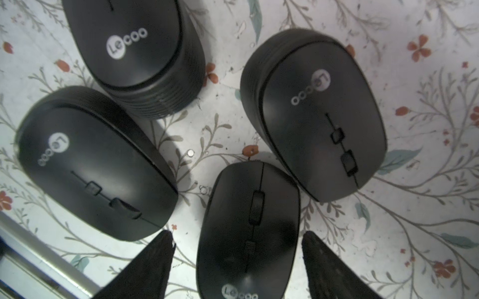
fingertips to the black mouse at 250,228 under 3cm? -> Yep.
